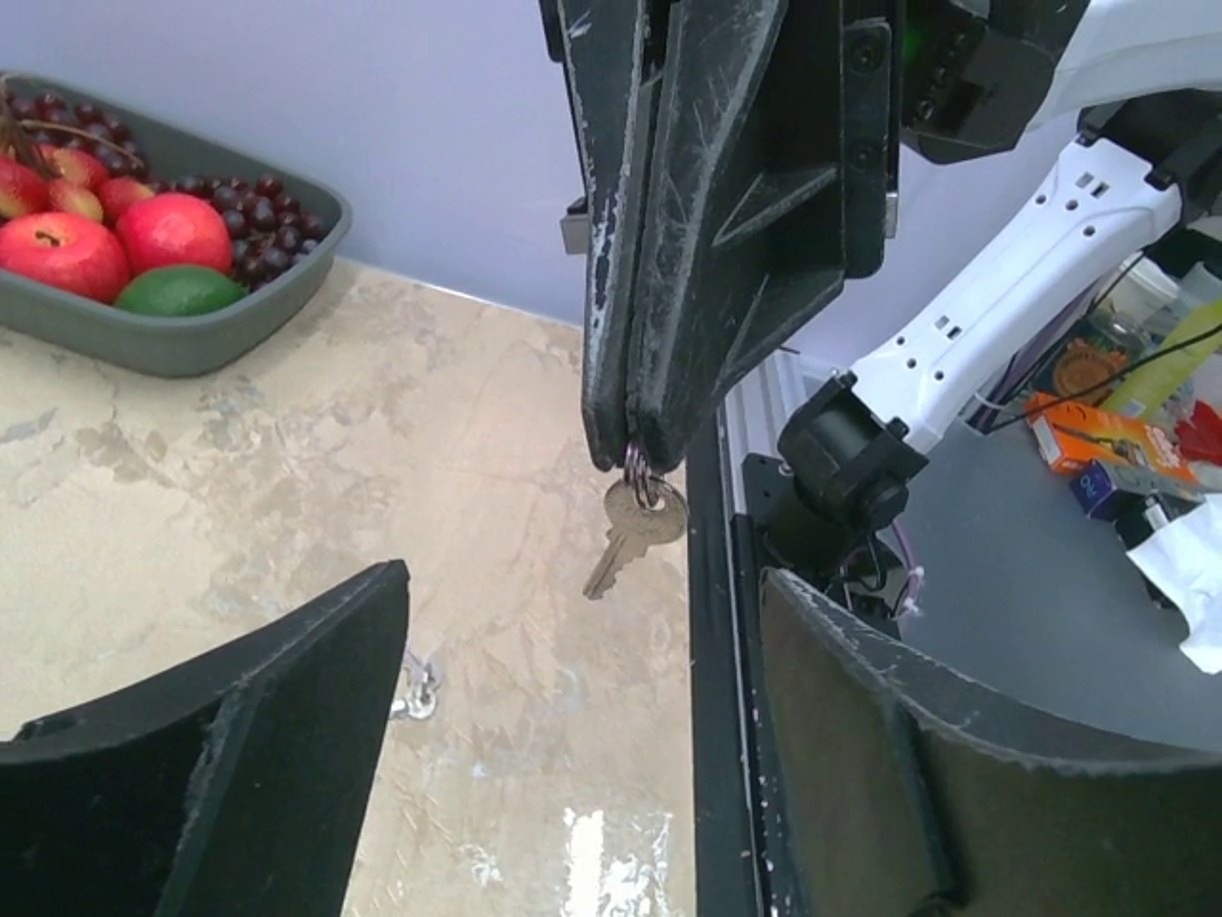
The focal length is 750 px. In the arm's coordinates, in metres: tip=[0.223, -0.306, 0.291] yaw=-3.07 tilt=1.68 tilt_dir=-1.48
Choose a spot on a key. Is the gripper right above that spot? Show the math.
Key: pixel (638, 530)
Going straight down, the gripper lands at: (582, 587)
Offset right in the picture ~ 0.004 m
Offset up in the picture ~ -0.009 m, after correcting for the viewing angle (in raw pixels, the point is above the landing spot)
Picture right, in the arm's axes = (cos(yaw), sin(yaw)) = (cos(-3.07), sin(-3.07)) = (-0.997, -0.072)
Picture up, in the arm's axes = (-sin(yaw), cos(yaw)) = (0.072, -0.997)
Move = offset right * picture right + offset up * picture up = 0.004 * (-0.997, -0.072) + (-0.009) * (0.072, -0.997) = (-0.005, 0.009) m
New position = tip + move = (0.223, -0.306) + (-0.005, 0.009) = (0.218, -0.297) m
Distance to move = sqrt((-0.005)**2 + 0.009**2) = 0.010 m
Lined up (within 0.02 m)? 0.010 < 0.02, so yes
